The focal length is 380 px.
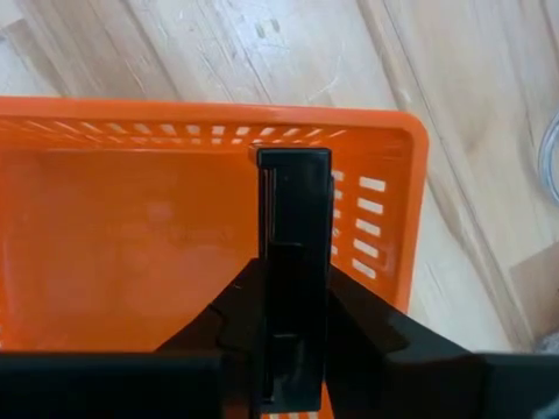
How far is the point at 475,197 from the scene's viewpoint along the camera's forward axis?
0.176 metres

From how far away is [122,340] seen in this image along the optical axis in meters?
0.157

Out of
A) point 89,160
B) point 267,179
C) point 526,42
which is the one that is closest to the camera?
point 267,179

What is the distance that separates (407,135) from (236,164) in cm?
7.0

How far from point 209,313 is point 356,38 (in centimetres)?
12.7

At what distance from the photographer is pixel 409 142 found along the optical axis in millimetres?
103

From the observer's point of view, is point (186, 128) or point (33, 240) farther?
point (33, 240)

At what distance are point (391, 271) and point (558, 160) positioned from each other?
0.119 m

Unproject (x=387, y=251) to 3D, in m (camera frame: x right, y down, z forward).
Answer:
(0.031, 0.013, 0.114)

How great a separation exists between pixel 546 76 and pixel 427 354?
0.539 ft

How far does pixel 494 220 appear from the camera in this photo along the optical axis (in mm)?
180

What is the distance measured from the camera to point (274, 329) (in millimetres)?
86

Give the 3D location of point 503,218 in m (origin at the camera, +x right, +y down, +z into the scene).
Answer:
(0.103, 0.004, 0.181)

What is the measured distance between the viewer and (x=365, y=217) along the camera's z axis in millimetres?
123

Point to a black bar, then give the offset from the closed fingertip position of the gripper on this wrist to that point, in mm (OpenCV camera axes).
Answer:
(294, 243), offset (1, -11, -23)

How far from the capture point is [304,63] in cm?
15.0

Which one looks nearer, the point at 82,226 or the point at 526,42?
the point at 82,226

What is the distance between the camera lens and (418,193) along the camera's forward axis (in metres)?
0.105
